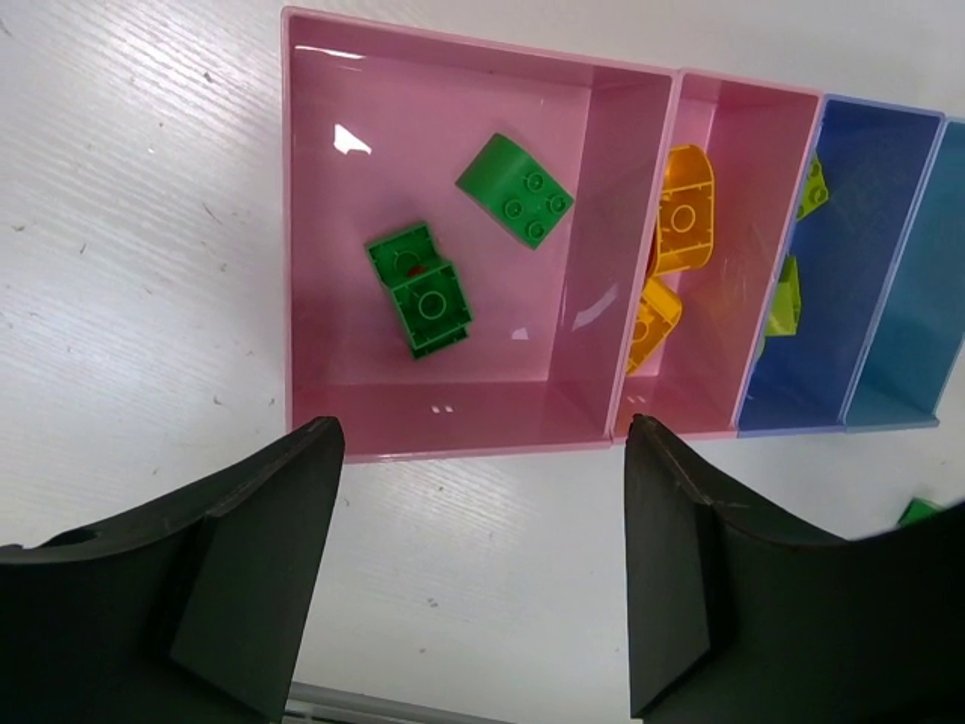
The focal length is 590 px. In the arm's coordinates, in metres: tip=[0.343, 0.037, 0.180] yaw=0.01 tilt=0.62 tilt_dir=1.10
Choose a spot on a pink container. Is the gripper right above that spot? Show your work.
Pink container: at (394, 109)
Going straight down, the gripper lands at: (369, 297)
Offset right in the picture ≈ 0.016 m
Offset up in the picture ≈ 0.088 m
Picture right, in the arm's axes = (cos(yaw), sin(yaw)) = (cos(0.01), sin(0.01)) = (1.000, 0.010)
Picture up, in the arm's axes = (-sin(yaw), cos(yaw)) = (-0.010, 1.000)
Move = offset right · picture right + offset up · picture up = 0.016 · (1.000, 0.010) + 0.088 · (-0.010, 1.000) = (0.015, 0.088) m
Target = tip + move = (0.343, 0.037) + (0.015, 0.088) = (0.358, 0.125) m
Distance to move = √(0.015² + 0.088²) = 0.089 m
Lined up (within 0.02 m)? 0.089 ≥ 0.02, so no
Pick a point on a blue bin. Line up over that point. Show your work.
Blue bin: at (876, 147)
Going straight down, the gripper lands at: (369, 297)
Offset right in the picture ≈ 0.261 m
Offset up in the picture ≈ 0.074 m
Picture right, in the arm's axes = (cos(yaw), sin(yaw)) = (cos(0.01), sin(0.01)) = (1.000, 0.010)
Picture up, in the arm's axes = (-sin(yaw), cos(yaw)) = (-0.010, 1.000)
Move = offset right · picture right + offset up · picture up = 0.261 · (1.000, 0.010) + 0.074 · (-0.010, 1.000) = (0.260, 0.077) m
Target = tip + move = (0.343, 0.037) + (0.260, 0.077) = (0.603, 0.114) m
Distance to move = √(0.260² + 0.077²) = 0.271 m
Lined up already (within 0.02 m)? 0.271 ≥ 0.02, so no
